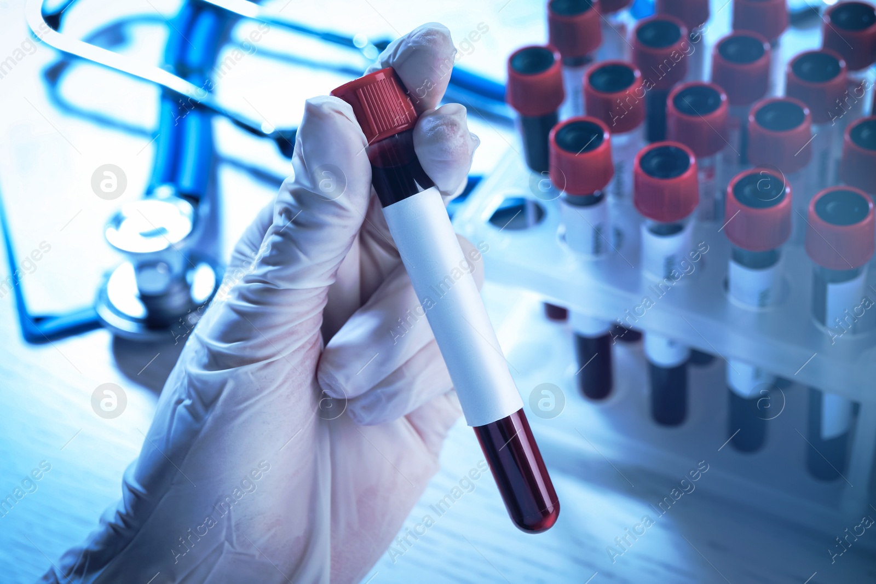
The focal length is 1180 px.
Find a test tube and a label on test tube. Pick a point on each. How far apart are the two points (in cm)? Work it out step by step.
Test tube: at (457, 302), depth ≈ 26.2 cm
Label on test tube: at (453, 307), depth ≈ 26.1 cm
Gap across the image ≈ 0.2 cm
Depth gap = 26.2 − 26.1 = 0.1 cm
Total distance = √(gap across the image² + depth gap²) = √(0.2² + 0.1²) = 0.2 cm
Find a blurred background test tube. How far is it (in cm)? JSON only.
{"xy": [665, 262], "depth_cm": 31.1}
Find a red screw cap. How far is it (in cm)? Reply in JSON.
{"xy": [379, 104], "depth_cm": 25.7}
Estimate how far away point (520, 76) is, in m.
0.33
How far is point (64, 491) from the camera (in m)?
0.35
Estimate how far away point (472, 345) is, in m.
0.26
